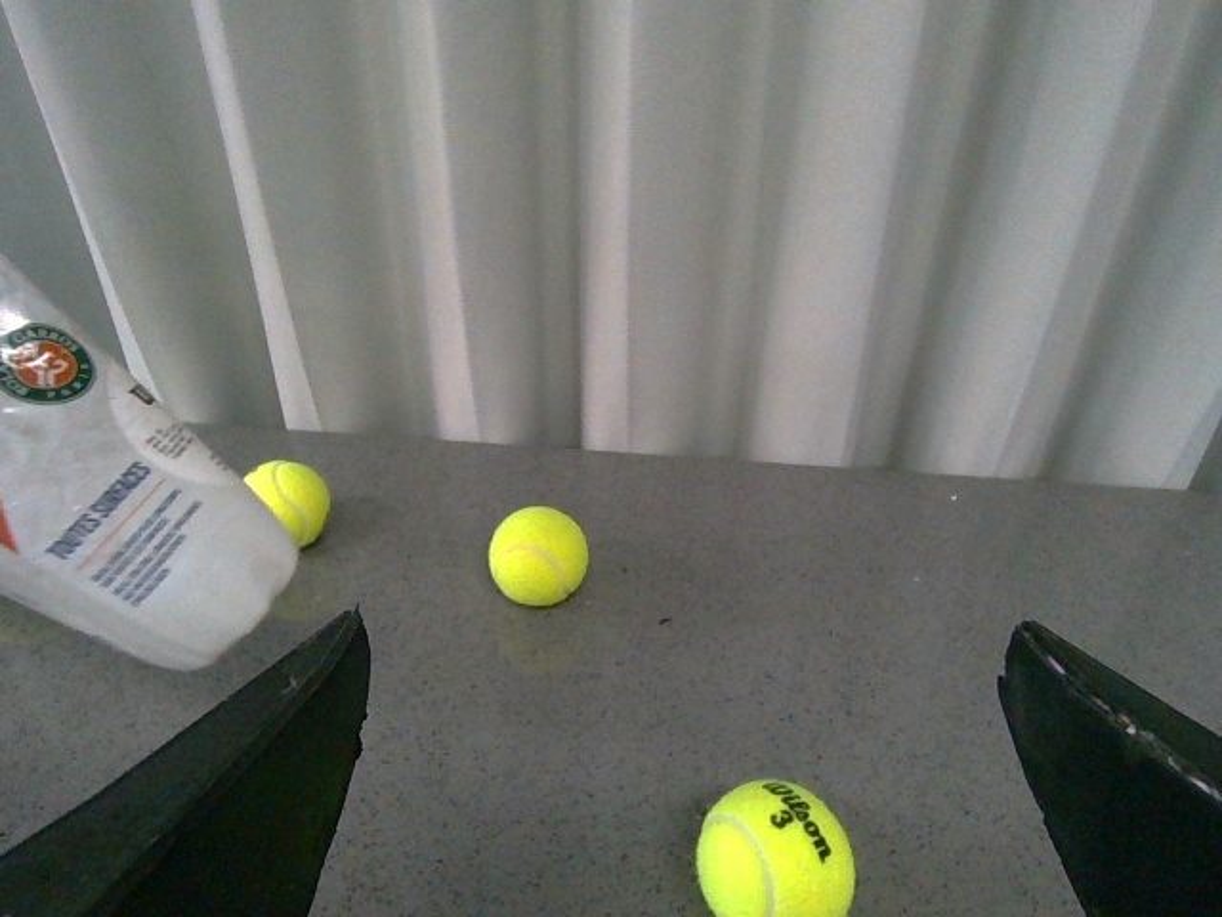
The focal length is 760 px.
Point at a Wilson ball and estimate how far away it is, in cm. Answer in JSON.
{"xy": [774, 845], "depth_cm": 29.9}
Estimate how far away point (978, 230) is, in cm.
60.5
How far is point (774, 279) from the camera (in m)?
0.631
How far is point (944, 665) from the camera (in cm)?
48.2
